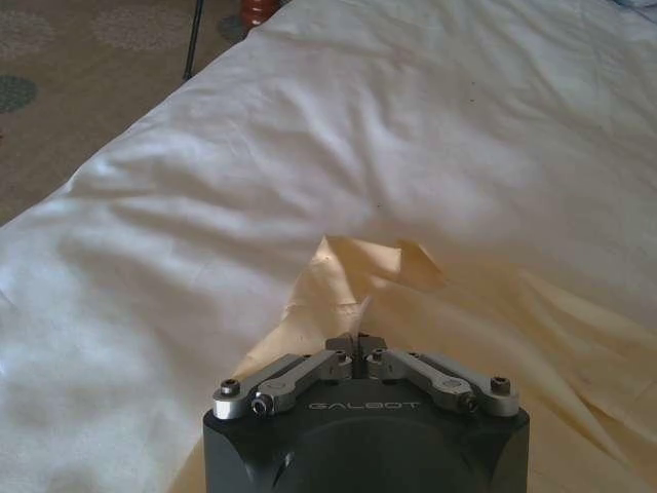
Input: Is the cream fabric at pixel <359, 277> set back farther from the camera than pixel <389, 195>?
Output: Nope.
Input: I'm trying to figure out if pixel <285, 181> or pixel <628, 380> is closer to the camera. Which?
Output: pixel <628, 380>
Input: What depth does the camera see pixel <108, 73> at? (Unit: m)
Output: 1.492
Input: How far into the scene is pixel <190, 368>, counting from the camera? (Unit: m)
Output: 0.212
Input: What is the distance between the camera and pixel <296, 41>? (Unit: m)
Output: 0.456
